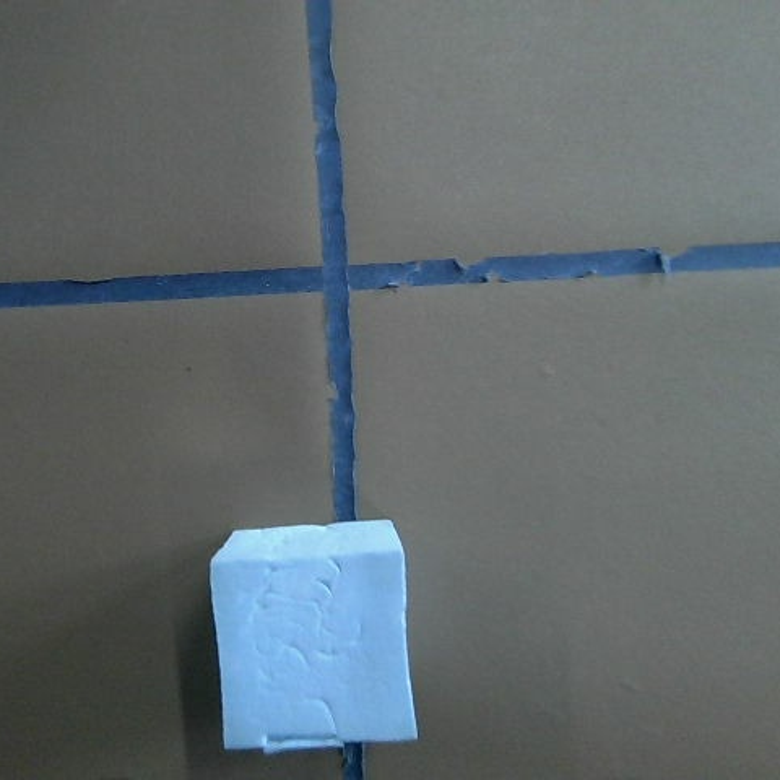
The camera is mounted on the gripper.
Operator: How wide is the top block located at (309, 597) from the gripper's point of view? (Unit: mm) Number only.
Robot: 57
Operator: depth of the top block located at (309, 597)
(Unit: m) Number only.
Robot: 0.230
